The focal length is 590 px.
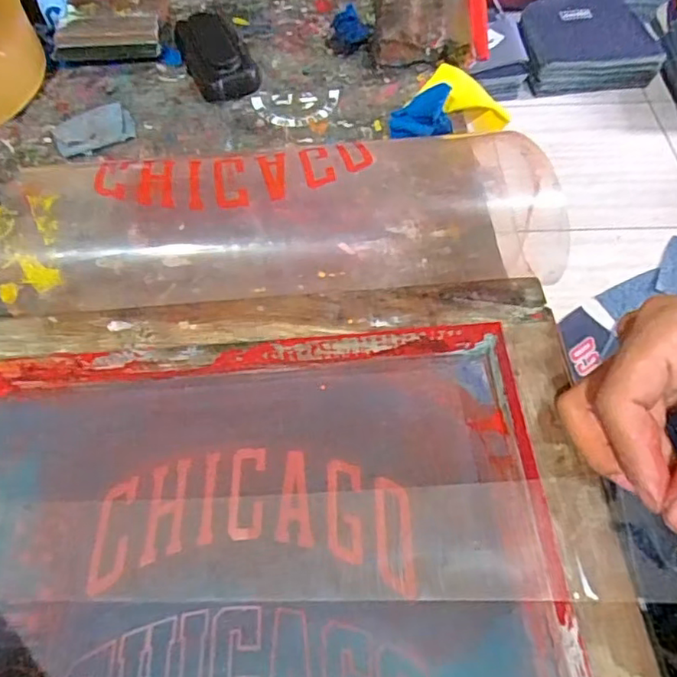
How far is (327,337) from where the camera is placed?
32.4 cm

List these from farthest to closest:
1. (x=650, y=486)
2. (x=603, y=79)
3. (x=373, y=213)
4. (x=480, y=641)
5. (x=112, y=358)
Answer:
1. (x=603, y=79)
2. (x=373, y=213)
3. (x=112, y=358)
4. (x=480, y=641)
5. (x=650, y=486)

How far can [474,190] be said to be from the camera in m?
0.427

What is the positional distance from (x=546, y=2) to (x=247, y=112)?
154.4 cm

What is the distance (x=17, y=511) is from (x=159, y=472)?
3.02 inches

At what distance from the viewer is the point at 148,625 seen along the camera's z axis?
28.6 cm

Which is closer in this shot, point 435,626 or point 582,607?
point 582,607

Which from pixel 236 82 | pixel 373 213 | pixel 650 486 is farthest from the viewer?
pixel 236 82

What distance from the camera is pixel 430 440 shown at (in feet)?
1.084

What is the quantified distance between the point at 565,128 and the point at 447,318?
53.81 inches

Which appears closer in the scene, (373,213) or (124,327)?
(124,327)

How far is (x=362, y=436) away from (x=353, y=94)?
0.992ft

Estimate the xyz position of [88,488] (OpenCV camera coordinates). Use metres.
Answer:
(-0.138, 0.081, 0.320)

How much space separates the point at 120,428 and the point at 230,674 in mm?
141

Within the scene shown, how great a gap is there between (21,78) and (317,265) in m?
0.318

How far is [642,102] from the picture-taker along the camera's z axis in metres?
1.526

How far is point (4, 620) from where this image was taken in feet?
0.943

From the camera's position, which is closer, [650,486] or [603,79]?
[650,486]

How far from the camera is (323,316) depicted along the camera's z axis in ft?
1.077

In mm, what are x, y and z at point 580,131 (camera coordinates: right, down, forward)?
(598, -520, 1468)

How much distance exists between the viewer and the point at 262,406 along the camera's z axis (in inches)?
13.44

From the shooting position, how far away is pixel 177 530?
0.308 meters

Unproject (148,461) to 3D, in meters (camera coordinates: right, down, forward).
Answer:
(-0.107, 0.068, 0.327)
